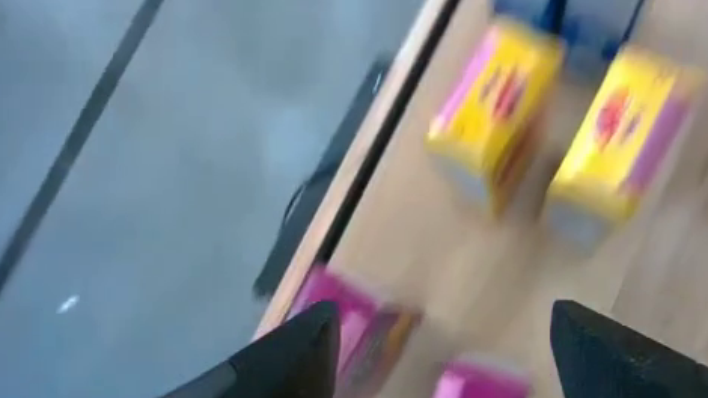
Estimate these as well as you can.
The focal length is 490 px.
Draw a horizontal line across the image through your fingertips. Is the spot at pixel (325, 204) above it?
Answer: Yes.
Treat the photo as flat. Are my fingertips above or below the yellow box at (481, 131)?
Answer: The fingertips appear below the yellow box at (481, 131) in the photo.
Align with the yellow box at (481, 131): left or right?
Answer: Right, that's it.
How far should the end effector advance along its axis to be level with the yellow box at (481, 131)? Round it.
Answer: Approximately 14 cm.
